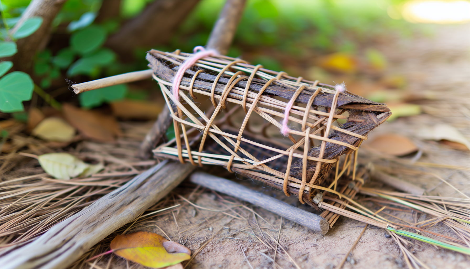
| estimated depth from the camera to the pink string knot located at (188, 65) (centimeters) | 33.0 |
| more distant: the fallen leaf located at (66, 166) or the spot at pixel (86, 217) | fallen leaf located at (66, 166) |
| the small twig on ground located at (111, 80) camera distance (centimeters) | 32.8 |
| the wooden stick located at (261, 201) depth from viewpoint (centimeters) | 34.4 |
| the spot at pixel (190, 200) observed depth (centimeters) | 37.8 |
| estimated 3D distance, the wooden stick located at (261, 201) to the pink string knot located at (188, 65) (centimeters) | 15.9 |
